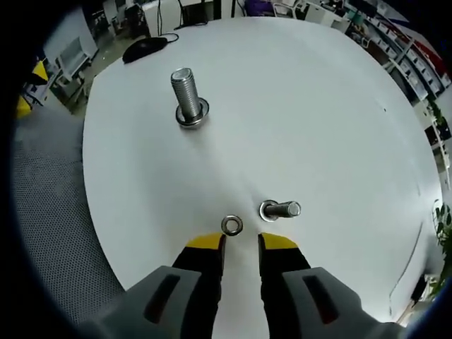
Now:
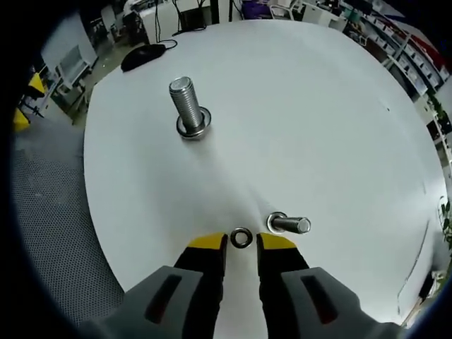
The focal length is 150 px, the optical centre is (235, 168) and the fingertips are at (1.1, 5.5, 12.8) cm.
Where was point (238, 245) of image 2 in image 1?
[229, 233]
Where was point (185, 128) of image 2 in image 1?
[184, 118]
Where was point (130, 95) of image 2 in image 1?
[131, 86]
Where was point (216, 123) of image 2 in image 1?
[213, 114]
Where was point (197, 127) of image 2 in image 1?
[195, 116]
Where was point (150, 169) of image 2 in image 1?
[148, 157]
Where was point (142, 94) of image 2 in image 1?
[143, 86]
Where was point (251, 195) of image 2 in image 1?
[246, 188]
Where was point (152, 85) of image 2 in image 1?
[152, 77]
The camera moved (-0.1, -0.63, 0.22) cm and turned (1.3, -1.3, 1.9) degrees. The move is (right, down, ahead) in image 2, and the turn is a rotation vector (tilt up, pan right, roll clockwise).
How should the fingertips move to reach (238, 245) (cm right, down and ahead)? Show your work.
Match in image 1: (229, 233)
Lens distortion: small
Corrected for the turn = (229, 233) rotated by (-1.3, 1.3, -1.9) degrees = (235, 237)
Disparity in y = 237 - 245 = -8 px, too small to triangulate
Depth by eye ~ 11.8 cm
Right of the camera ~ 0.3 cm
Down from the camera ~ 6.7 cm
From the fingertips = (right, down, depth) - fingertips = (0.3, 6.7, 11.8) - (1.1, 5.5, 12.8) = (-0.8, 1.2, -1.0) cm
Between the fingers? maybe
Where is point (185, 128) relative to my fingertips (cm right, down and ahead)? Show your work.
Match in image 1: (184, 118)
Lens distortion: small
Corrected for the turn = (184, 118) rotated by (-1.3, 1.3, -1.9) degrees = (187, 124)
Disparity in y = 124 - 128 = -4 px, too small to triangulate
Depth by eye ~ 13.8 cm
Right of the camera ~ -4.9 cm
Down from the camera ~ -3.9 cm
From the fingertips = (right, down, depth) - fingertips = (-4.9, -3.9, 13.8) - (1.1, 5.5, 12.8) = (-6.0, -9.4, 1.0) cm
Between the fingers? no
